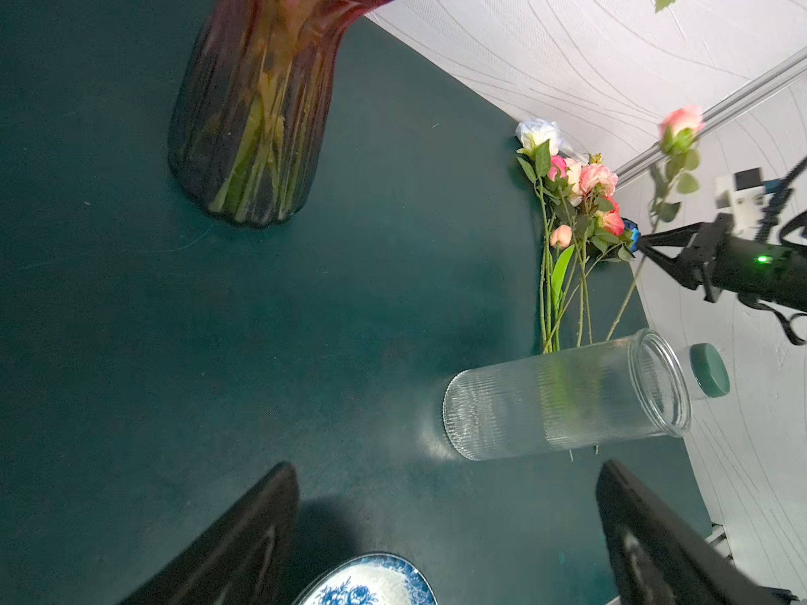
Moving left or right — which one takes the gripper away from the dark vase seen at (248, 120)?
Right

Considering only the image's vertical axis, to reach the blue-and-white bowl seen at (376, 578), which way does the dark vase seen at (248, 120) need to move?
Down

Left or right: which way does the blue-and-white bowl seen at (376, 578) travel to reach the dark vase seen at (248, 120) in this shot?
Left

